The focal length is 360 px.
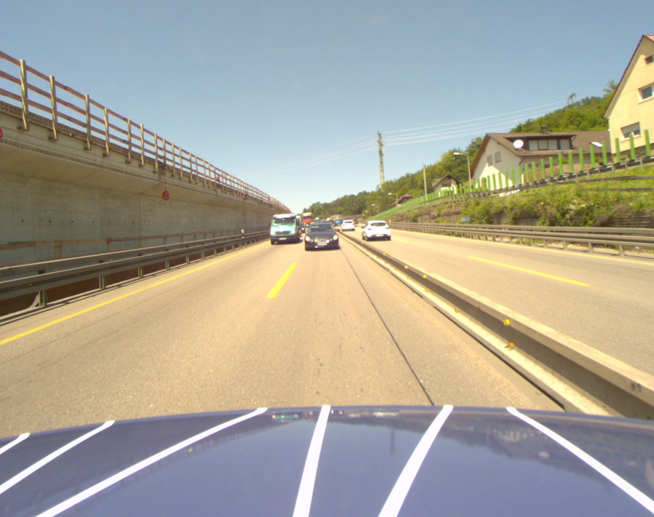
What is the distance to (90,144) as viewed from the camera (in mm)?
12699

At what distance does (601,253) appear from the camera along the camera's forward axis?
13.7 m

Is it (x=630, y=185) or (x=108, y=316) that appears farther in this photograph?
(x=630, y=185)

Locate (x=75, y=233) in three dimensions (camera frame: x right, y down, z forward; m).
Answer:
(-9.41, -0.96, 13.43)

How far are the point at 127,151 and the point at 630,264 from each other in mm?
18571

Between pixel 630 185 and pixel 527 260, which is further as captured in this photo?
pixel 630 185

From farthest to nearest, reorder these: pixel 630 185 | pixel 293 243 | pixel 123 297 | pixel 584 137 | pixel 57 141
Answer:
pixel 584 137 → pixel 293 243 → pixel 630 185 → pixel 57 141 → pixel 123 297

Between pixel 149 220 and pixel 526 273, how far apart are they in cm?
1764

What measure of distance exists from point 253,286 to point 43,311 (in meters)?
4.47

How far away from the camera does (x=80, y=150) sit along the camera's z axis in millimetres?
12187

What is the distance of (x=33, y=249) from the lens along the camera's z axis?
9.43 metres

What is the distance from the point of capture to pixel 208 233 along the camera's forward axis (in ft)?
78.9

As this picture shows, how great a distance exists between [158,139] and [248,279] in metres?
11.4

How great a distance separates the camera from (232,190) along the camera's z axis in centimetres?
3216

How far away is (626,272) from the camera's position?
9.40 meters

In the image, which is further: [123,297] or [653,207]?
[653,207]

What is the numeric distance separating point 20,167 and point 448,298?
1221 cm

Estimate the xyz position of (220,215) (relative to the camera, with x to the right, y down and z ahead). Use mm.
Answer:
(-9575, -3919, 31984)

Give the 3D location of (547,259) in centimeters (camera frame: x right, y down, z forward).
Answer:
(760, 1, 1252)

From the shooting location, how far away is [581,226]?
1565 centimetres

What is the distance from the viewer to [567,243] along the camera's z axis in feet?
46.4

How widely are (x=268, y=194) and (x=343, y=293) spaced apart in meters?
48.2

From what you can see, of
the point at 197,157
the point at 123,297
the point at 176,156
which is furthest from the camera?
the point at 197,157
